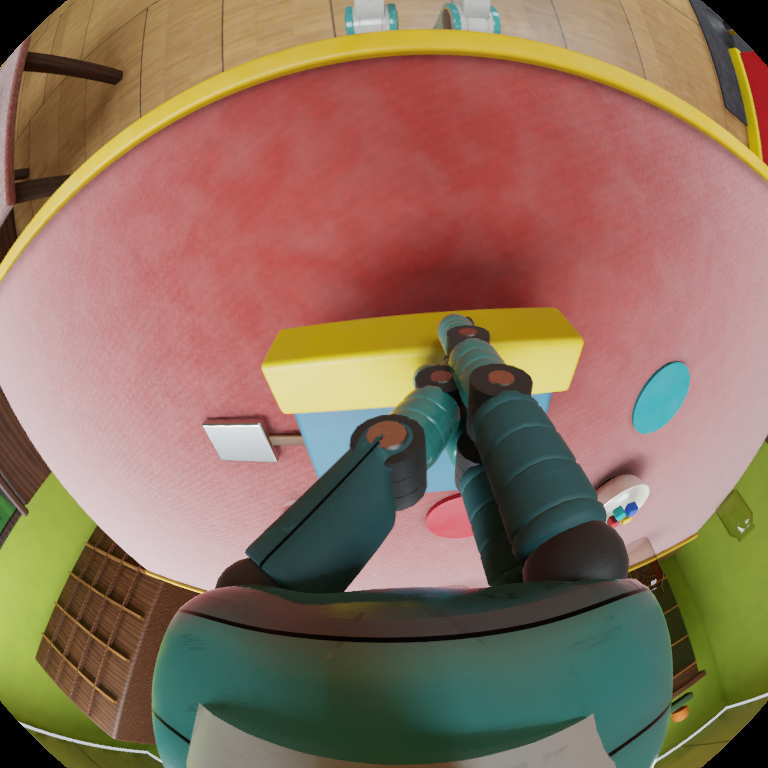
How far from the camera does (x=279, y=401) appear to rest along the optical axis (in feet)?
0.553

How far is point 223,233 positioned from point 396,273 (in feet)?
0.524

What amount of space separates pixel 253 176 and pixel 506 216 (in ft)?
0.697

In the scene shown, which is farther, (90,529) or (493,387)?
(90,529)

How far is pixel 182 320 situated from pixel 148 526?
64.4cm

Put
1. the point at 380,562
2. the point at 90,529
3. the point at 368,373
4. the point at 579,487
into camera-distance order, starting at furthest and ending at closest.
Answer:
the point at 90,529 > the point at 380,562 > the point at 368,373 > the point at 579,487

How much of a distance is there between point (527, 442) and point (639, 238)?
0.309 meters

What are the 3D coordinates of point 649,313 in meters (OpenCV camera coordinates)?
(0.296, -0.079, 0.236)

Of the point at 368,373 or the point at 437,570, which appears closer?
the point at 368,373

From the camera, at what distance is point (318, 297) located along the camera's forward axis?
0.819 ft

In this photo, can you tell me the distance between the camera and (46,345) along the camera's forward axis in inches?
10.75

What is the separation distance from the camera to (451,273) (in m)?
0.235

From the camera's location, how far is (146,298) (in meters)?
0.246

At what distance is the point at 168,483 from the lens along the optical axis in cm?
41.5

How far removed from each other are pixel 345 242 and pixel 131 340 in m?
0.287

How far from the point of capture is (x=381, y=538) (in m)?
0.062

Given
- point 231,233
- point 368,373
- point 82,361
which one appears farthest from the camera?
point 82,361

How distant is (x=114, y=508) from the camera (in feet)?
1.720

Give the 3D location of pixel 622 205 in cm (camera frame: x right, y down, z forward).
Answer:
(22.4, -16.8, 18.3)

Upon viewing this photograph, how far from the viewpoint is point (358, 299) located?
0.821 ft

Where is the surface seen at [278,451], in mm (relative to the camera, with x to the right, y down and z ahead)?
(-131, 84, 350)

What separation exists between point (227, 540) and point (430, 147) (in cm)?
70.1

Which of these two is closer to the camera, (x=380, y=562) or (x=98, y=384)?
(x=98, y=384)
